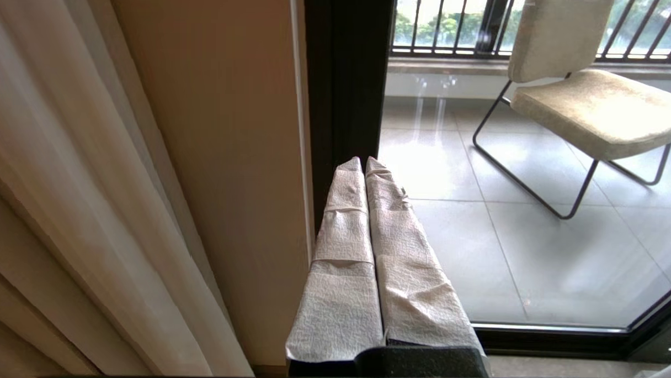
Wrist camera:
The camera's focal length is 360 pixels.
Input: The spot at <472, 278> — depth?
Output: Approximately 117.8 cm
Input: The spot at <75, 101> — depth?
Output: Approximately 30.4 cm
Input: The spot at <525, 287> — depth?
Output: Approximately 116.1 cm
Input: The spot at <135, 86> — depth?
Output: Approximately 37.7 cm
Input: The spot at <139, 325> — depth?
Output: Approximately 46.6 cm
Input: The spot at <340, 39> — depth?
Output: Approximately 51.0 cm
